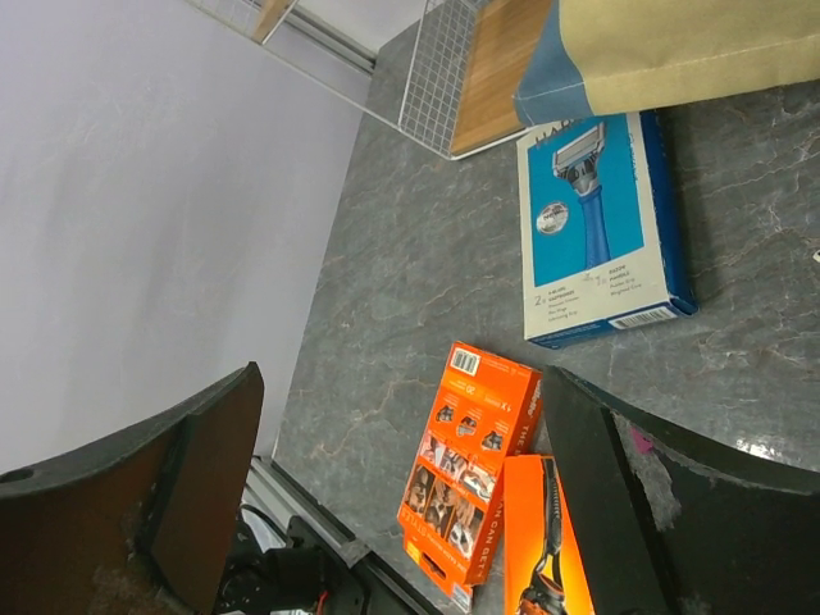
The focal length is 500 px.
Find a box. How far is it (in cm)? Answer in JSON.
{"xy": [602, 255], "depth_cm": 34.5}
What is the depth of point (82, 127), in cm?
67.9
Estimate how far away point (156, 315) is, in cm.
74.2
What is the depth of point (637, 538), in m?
0.089
